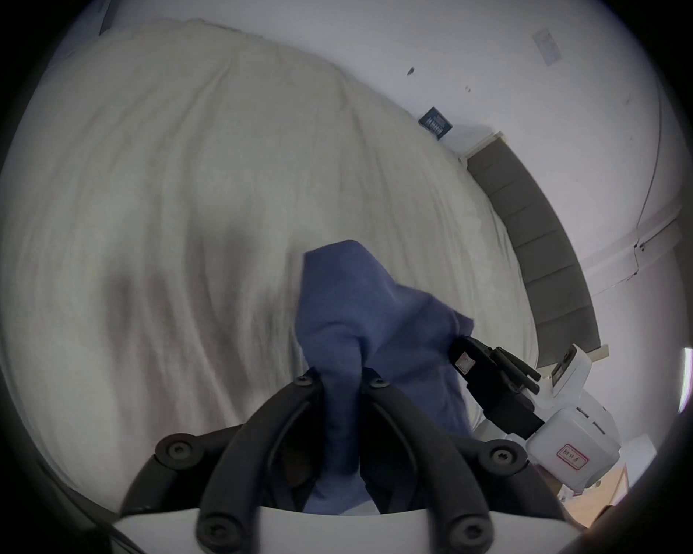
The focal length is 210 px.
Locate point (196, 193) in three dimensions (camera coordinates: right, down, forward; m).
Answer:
(-0.110, -0.062, 0.120)

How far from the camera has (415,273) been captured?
0.250 m

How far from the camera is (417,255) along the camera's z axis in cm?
26.7

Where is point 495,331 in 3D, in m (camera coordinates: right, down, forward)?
(0.324, 0.119, 0.373)

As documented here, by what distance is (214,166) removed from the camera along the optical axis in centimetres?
13.5

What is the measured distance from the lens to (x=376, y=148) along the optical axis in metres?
0.313

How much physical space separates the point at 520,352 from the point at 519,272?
13.41 inches

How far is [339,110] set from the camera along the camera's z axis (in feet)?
0.967

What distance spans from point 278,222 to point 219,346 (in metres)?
0.102

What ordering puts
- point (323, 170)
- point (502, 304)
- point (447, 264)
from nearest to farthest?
point (323, 170), point (447, 264), point (502, 304)

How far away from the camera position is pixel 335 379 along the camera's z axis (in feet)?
0.303

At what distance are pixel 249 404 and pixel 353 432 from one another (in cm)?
6.7

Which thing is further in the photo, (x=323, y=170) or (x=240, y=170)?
(x=323, y=170)

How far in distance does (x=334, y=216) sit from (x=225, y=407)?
0.591ft

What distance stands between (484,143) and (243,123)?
1.294 m

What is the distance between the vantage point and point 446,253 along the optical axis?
328 mm

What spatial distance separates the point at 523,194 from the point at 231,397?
1.132 metres

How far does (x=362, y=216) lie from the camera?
22.4 centimetres

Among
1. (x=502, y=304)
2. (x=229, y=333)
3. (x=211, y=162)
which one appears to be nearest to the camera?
(x=229, y=333)

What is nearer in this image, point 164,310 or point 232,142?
point 164,310

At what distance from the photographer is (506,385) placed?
0.140 m

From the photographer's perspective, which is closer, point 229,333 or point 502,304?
point 229,333

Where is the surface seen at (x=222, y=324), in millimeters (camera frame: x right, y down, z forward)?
(-75, 29, 111)
